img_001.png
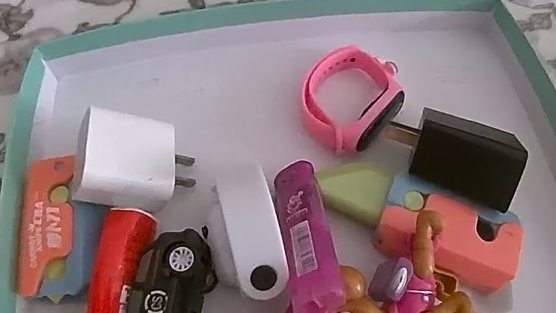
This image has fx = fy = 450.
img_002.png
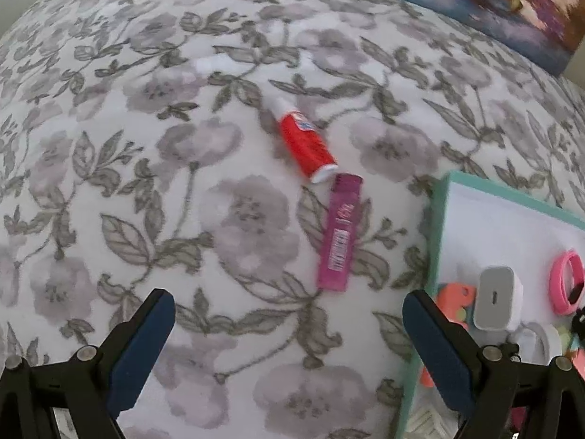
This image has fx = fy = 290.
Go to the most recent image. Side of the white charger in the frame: right.
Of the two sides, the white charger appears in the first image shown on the left.
